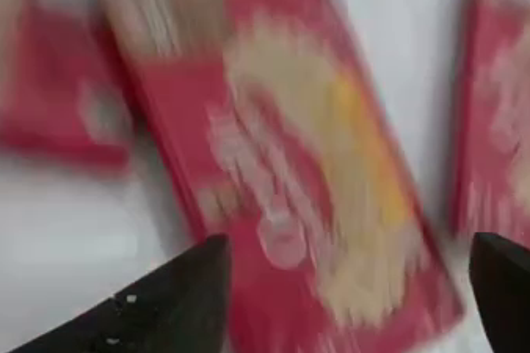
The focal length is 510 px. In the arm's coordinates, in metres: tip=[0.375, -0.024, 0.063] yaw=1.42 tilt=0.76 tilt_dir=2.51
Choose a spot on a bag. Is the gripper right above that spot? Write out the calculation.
Bag: pixel (314, 195)
Spot straight below the gripper: (280, 268)
Offset right in the picture ≈ 0.012 m
Offset up in the picture ≈ 0.023 m
Picture right, in the arm's axes = (cos(yaw), sin(yaw)) = (cos(1.42), sin(1.42)) = (0.150, 0.989)
Picture up, in the arm's axes = (-sin(yaw), cos(yaw)) = (-0.989, 0.150)
Move = offset right * picture right + offset up * picture up = 0.012 * (0.150, 0.989) + 0.023 * (-0.989, 0.150) = (-0.021, 0.015) m
New position = tip + move = (0.375, -0.024) + (-0.021, 0.015) = (0.354, -0.009) m
Distance to move = sqrt((-0.021)^2 + 0.015^2) = 0.026 m
Lined up (within 0.02 m)? 0.026 >= 0.02, so no
